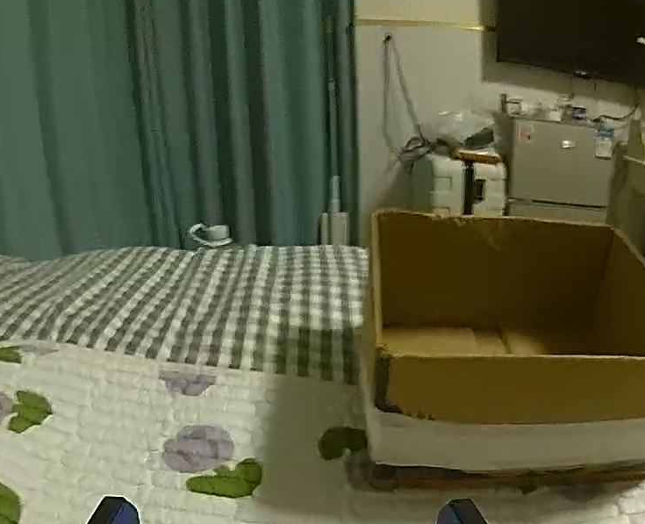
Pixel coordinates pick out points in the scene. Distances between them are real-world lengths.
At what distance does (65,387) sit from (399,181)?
1.953 meters

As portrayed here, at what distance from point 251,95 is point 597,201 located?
1397mm

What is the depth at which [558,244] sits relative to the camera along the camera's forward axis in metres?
0.420

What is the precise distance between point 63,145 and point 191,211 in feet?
2.677

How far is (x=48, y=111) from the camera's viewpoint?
4.745 ft

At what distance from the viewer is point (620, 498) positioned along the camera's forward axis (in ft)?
0.967

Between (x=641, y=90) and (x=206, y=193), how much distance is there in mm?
1936

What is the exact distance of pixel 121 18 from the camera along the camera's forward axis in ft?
6.450

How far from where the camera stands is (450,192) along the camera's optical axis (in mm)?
1756

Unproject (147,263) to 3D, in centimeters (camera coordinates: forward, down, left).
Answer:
(58.9, -0.2, 19.6)

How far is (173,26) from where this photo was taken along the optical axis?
206.1 cm

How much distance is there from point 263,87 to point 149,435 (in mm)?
1972

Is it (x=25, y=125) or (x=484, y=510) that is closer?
(x=484, y=510)

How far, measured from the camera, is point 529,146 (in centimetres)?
172.7

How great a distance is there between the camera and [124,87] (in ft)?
6.668

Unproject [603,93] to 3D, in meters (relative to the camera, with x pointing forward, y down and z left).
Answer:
(1.969, -0.751, -1.161)

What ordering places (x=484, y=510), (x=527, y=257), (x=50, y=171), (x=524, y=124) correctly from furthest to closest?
(x=524, y=124) > (x=50, y=171) > (x=527, y=257) > (x=484, y=510)

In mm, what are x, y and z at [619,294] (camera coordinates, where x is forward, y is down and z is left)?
(397, 16, -244)

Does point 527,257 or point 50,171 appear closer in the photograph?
point 527,257

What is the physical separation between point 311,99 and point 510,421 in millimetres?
2034

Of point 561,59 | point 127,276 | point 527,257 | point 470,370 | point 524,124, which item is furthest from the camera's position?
point 561,59

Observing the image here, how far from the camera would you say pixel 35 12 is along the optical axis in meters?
1.330

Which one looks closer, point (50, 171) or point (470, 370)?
point (470, 370)
